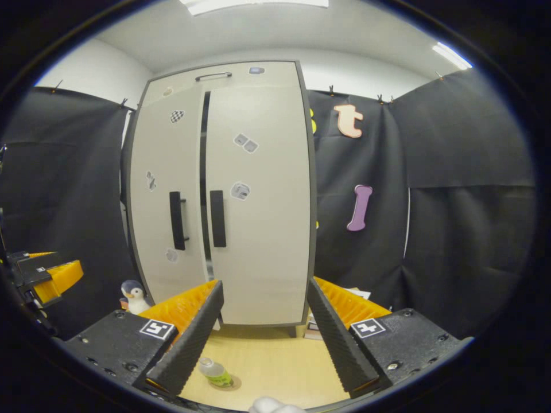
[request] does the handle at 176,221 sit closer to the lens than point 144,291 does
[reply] yes
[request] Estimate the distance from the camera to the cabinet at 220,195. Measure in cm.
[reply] Around 40.1 cm.
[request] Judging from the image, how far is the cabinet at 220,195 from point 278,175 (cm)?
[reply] Just about 14.2 cm.
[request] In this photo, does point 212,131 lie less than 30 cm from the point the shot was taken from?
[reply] no
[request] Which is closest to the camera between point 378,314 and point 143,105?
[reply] The nearer one is point 378,314.
